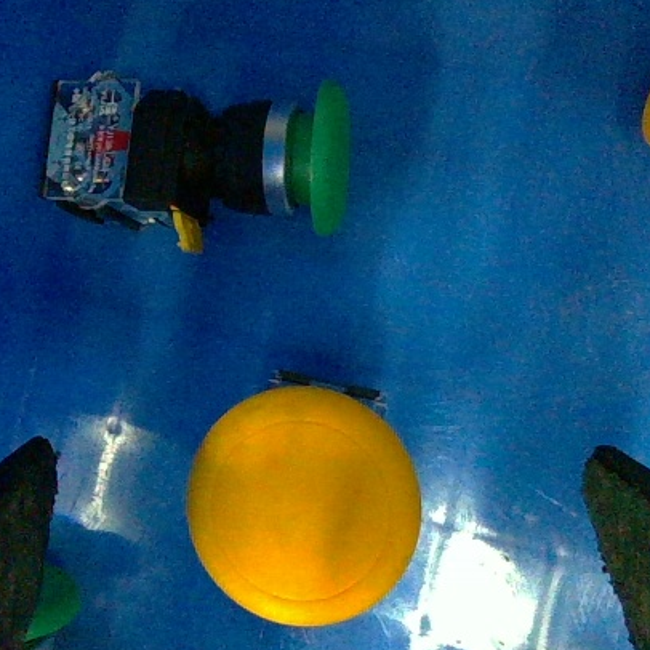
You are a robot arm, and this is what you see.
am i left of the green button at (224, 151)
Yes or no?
No
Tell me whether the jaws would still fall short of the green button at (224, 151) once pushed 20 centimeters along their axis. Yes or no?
No
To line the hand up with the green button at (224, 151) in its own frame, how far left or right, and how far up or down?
Left by 1.5 centimeters / up by 2.9 centimeters
